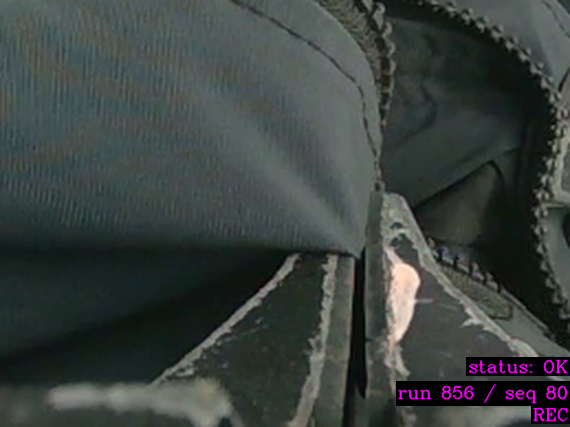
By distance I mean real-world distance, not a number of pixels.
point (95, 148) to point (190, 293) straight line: 2.2 cm
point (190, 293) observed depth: 12.2 cm
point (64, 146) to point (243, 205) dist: 2.2 cm
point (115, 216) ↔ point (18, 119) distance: 1.6 cm
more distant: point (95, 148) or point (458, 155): point (458, 155)
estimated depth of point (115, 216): 11.3 cm
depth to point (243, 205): 11.5 cm
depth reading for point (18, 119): 11.2 cm
